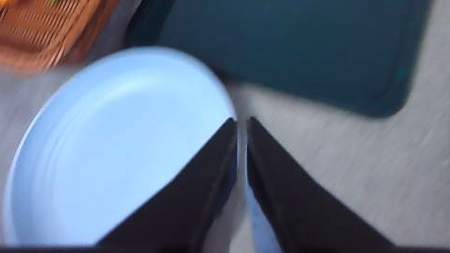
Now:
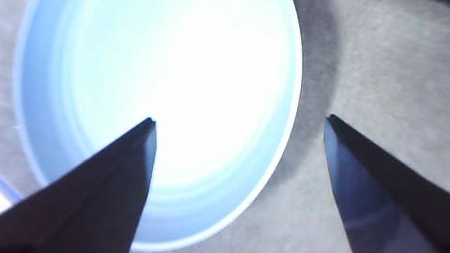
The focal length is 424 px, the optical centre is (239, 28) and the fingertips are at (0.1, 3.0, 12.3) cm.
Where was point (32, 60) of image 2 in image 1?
[26, 170]
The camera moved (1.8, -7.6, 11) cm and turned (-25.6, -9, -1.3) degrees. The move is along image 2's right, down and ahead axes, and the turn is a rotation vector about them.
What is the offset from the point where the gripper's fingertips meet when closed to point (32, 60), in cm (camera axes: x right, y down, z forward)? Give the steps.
Match in image 1: (26, 170)
Lens distortion: small
Without the rotation = (26, 170) rotated by (25.6, 9, 1.3) degrees = (111, -31)
Parallax in y = -31 − 60 = -91 px
Pixels from centre = -31 − 28 = -59 px
Depth = (focal length × move down − pixels from centre × move ahead) ÷ parallax = (424 × (-7.6) − (-59) × 11) ÷ (-91) = (-3222.4 − (-649)) ÷ (-91) = -2573.4 ÷ (-91) = 28.3 cm
Right of the camera = (x − centre x) × depth ÷ focal length = (32 − 239) × 28.3 ÷ 424 = -13.8 cm
Down from the camera = (y − centre y) × depth ÷ focal length = (60 − 28) × 28.3 ÷ 424 = 2.1 cm
Offset = (right, down, depth) − fingertips = (-13.8, 2.1, 28.3) − (0.1, 3.0, 12.3) = (-13.9, -0.9, 16.0) cm
Would the fingertips close on that exact spot? no
